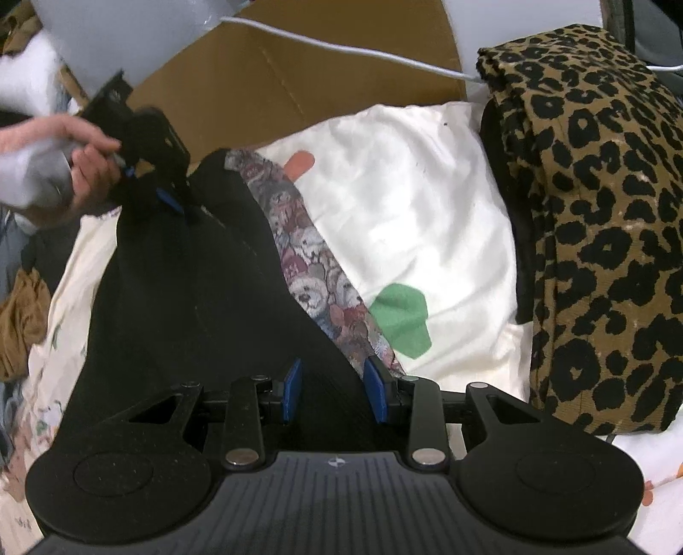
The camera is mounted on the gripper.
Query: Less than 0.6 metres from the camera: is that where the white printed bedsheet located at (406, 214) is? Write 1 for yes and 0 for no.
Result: 1
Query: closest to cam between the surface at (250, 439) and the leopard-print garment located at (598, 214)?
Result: The surface at (250, 439).
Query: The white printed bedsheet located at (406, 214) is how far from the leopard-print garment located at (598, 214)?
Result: 0.147 metres.
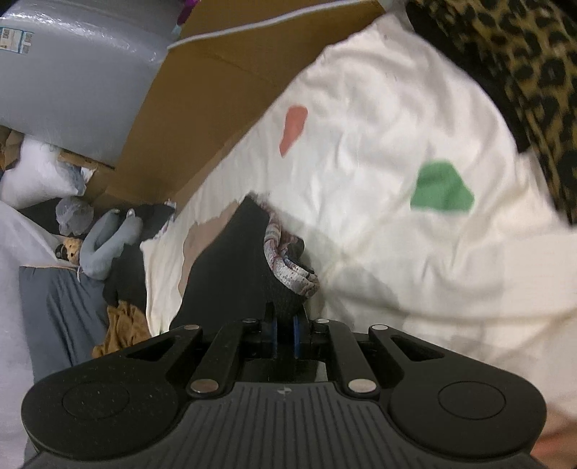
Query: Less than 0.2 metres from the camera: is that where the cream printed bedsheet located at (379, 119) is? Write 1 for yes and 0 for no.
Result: 0
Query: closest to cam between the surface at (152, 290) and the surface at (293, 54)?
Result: The surface at (293, 54).
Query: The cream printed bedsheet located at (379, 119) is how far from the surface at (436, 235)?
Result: 0.139 metres.
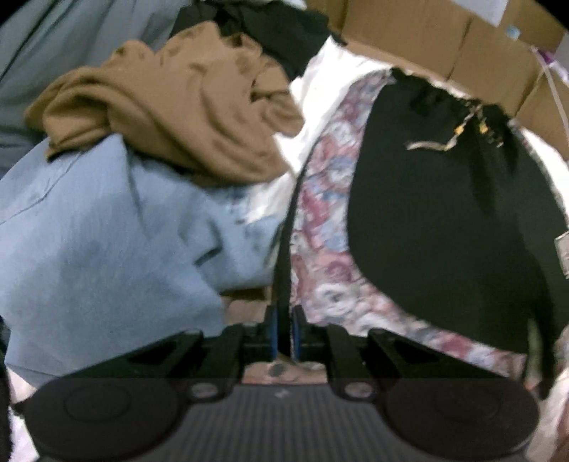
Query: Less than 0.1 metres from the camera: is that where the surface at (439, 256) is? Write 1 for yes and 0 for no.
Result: 0
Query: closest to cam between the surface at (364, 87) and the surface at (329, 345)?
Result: The surface at (329, 345).
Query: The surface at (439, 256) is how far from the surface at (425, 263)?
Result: 0.024 metres.
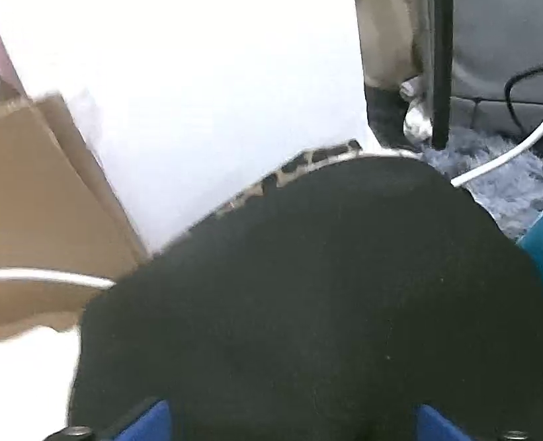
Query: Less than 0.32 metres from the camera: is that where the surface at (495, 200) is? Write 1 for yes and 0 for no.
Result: 0
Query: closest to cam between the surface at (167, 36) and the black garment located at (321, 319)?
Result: The black garment located at (321, 319).
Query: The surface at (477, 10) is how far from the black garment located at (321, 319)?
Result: 0.415 metres.
